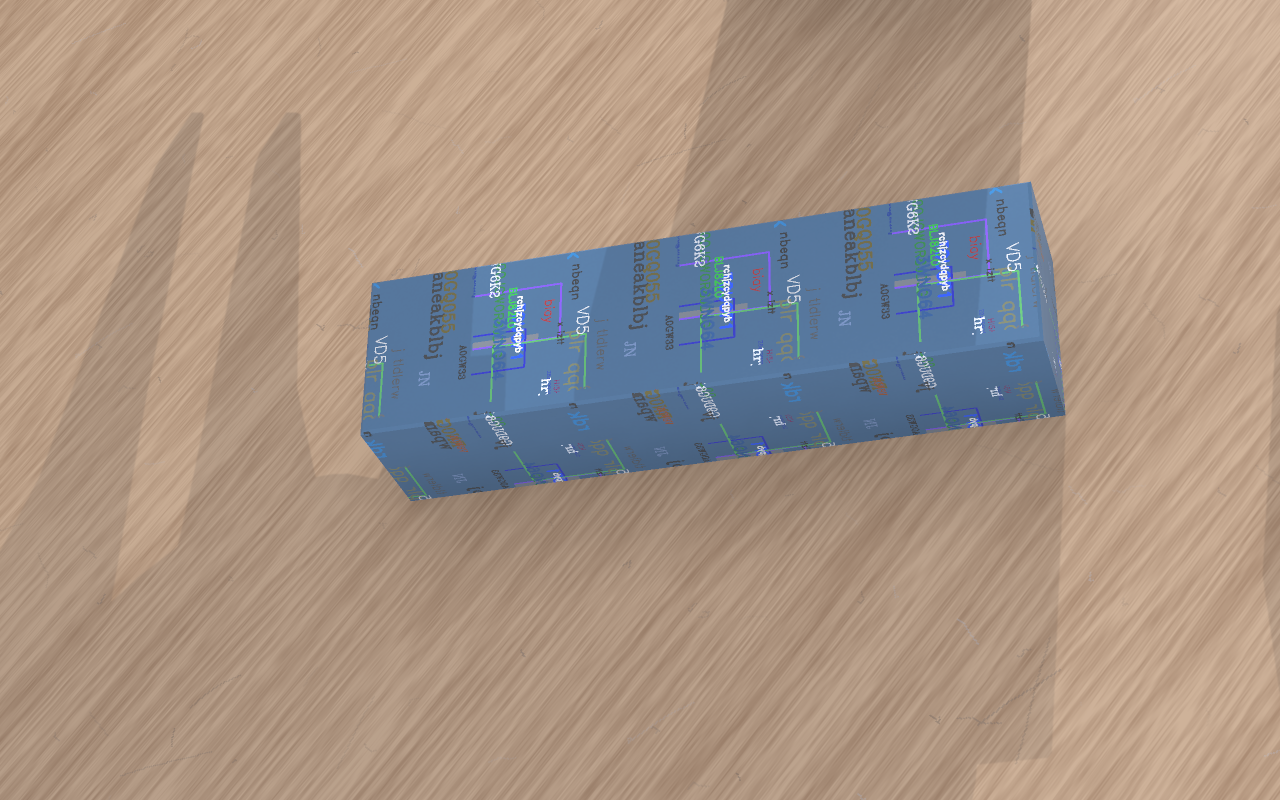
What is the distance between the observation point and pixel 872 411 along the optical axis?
2.144 feet

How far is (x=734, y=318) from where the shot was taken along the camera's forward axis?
651 millimetres

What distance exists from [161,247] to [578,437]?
0.566 feet

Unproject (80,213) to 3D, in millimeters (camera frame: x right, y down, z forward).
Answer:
(-170, -57, 786)

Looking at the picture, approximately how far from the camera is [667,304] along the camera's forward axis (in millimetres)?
659

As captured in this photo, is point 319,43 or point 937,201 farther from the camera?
point 319,43

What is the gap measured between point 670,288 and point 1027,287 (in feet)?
0.302

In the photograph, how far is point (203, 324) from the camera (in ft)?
2.461

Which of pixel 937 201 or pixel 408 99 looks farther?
pixel 408 99

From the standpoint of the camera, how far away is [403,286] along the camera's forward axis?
68.6 cm

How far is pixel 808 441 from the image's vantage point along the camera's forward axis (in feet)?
2.189

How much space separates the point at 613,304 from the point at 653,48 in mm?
120

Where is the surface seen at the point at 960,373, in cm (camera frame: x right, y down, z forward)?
(7.9, -0.7, 63.7)

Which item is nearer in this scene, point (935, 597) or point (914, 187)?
point (935, 597)

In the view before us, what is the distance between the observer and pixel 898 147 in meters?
0.711

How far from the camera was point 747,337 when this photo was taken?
0.647 meters

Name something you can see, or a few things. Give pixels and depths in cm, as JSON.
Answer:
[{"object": "box", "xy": [716, 345], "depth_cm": 64.9}]

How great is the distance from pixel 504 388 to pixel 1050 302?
5.55 inches
